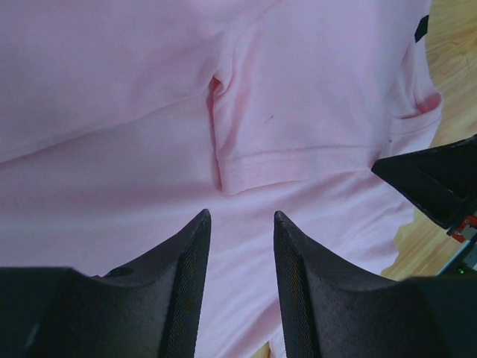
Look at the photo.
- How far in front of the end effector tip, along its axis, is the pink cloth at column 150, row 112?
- The pink cloth at column 150, row 112: 4.3 centimetres.
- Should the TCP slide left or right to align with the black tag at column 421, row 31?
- My answer: right.
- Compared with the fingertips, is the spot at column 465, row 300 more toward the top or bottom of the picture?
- The spot at column 465, row 300 is nearer the bottom of the picture than the fingertips.
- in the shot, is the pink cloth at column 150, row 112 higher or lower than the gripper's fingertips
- In the shot, the pink cloth at column 150, row 112 appears higher than the gripper's fingertips.
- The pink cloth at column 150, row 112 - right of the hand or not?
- no
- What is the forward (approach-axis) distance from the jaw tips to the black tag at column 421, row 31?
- Approximately 18.0 centimetres.
